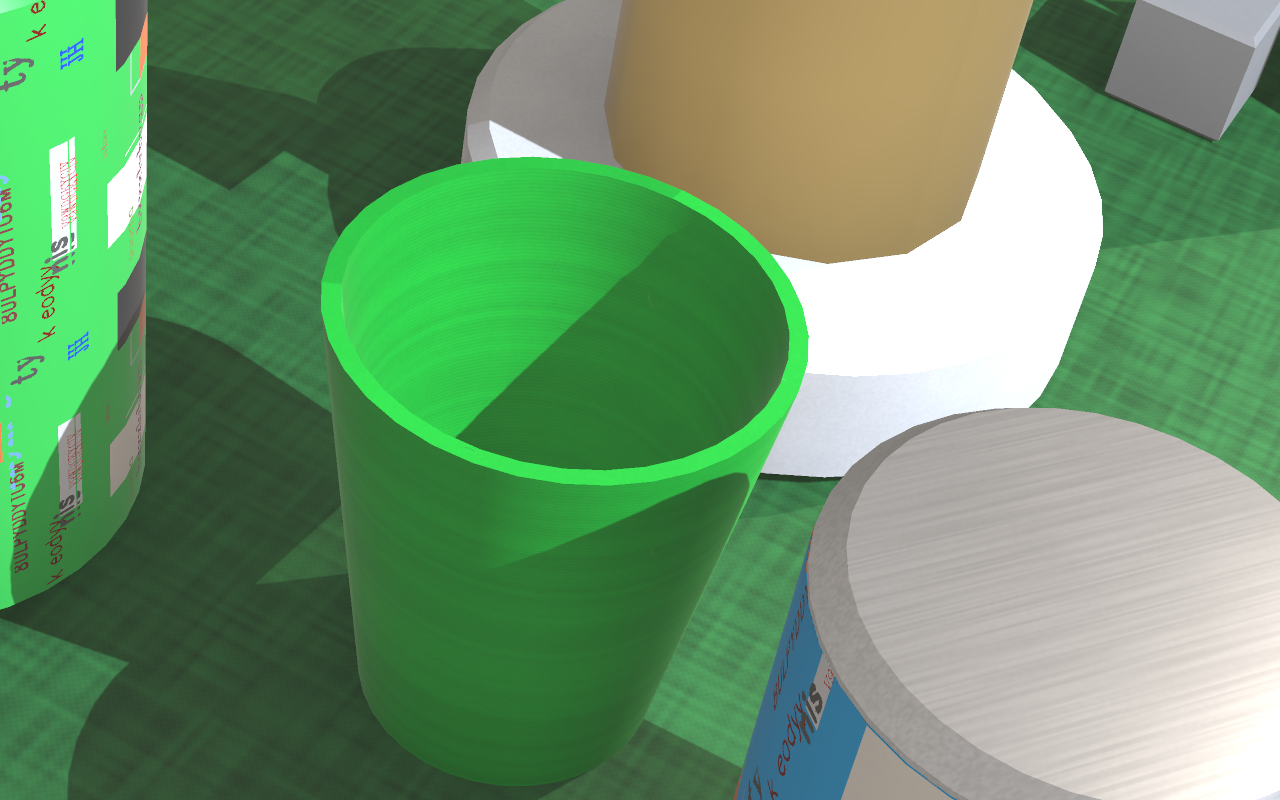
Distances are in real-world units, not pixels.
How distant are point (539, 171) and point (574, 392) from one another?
0.144 feet

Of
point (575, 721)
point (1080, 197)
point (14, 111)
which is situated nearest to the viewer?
point (14, 111)

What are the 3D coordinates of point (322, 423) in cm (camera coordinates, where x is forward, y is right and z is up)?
(44.1, -6.1, -0.5)

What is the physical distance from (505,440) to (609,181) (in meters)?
0.055

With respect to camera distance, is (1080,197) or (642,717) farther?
(1080,197)

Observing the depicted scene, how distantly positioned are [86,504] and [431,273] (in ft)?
0.240

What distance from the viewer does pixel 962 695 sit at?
0.269 metres

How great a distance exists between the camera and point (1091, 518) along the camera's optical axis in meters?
0.294

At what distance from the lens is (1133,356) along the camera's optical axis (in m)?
0.493

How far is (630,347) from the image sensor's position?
0.388 m

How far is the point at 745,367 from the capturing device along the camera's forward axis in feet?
1.206

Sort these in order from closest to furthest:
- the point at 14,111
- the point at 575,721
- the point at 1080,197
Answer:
the point at 14,111 → the point at 575,721 → the point at 1080,197

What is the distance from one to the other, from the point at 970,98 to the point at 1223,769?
192 mm

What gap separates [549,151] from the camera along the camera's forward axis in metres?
0.456

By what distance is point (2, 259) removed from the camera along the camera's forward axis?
0.339 meters

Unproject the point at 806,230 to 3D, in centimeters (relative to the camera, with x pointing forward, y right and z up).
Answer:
(43.9, 3.2, 3.2)

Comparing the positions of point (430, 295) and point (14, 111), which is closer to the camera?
point (14, 111)

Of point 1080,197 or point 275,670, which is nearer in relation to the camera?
point 275,670

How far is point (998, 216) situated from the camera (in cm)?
46.3

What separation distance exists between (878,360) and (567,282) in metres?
0.073

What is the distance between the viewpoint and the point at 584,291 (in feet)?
1.263

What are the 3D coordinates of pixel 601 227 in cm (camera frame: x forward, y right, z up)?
(37.8, -0.6, 2.8)

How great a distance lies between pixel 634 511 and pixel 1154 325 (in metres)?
0.210
